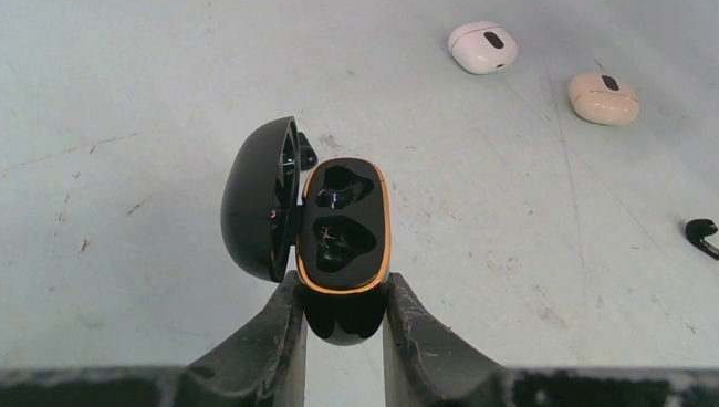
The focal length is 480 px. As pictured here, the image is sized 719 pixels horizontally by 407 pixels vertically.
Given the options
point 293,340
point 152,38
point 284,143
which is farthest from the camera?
point 152,38

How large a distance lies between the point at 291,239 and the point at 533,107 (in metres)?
0.316

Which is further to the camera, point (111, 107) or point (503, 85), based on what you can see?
point (503, 85)

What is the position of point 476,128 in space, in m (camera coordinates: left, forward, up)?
(-0.085, 0.349, 0.054)

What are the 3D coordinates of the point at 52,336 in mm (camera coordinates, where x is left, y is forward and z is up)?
(137, 208, -59)

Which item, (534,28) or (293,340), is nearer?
(293,340)

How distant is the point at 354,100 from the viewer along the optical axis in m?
0.337

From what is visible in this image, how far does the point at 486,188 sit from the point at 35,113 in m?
0.276

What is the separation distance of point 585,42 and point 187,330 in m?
0.429

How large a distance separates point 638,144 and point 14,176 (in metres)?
0.428

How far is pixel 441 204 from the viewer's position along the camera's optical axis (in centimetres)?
30.0

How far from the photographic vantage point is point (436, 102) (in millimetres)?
355

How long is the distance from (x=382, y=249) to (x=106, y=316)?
0.167 metres

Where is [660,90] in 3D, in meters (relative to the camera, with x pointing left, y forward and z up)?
(-0.274, 0.435, 0.103)

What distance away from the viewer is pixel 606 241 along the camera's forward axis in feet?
1.028

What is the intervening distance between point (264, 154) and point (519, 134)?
0.282 metres

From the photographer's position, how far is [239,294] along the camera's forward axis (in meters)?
0.237

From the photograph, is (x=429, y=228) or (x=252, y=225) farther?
(x=429, y=228)

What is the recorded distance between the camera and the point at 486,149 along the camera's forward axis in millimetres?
338

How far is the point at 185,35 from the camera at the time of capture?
1.105ft

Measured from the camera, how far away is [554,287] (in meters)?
0.283

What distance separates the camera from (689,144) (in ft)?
1.303

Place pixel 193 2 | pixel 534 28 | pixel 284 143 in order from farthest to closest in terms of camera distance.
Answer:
pixel 534 28, pixel 193 2, pixel 284 143
